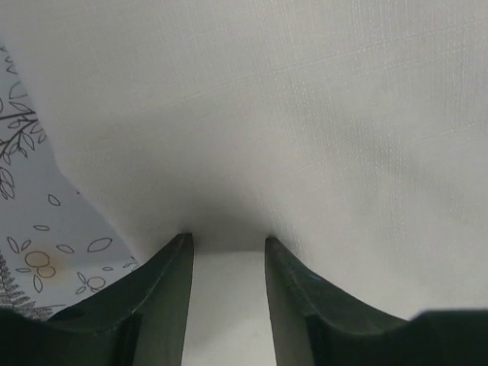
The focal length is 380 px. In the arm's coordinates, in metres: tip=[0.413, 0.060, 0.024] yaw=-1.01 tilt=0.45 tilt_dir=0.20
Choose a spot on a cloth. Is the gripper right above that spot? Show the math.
Cloth: at (349, 110)
Going straight down, the gripper lands at: (225, 237)
Error right in the image ≈ 0.046 m
Error up in the image ≈ 0.050 m
Image right, in the arm's axes = (cos(yaw), sin(yaw)) = (cos(-1.01), sin(-1.01)) = (0.532, -0.847)
Image up, in the arm's axes = (-sin(yaw), cos(yaw)) = (0.847, 0.532)
Move = error right × image right + error up × image up = 0.046 × (0.532, -0.847) + 0.050 × (0.847, 0.532) = (0.067, -0.012) m
New position = tip + move = (0.413, 0.060) + (0.067, -0.012) = (0.480, 0.048) m
Distance to move = √(0.067² + (-0.012)²) = 0.068 m
Lined up (within 0.02 m)? 0.068 ≥ 0.02, so no
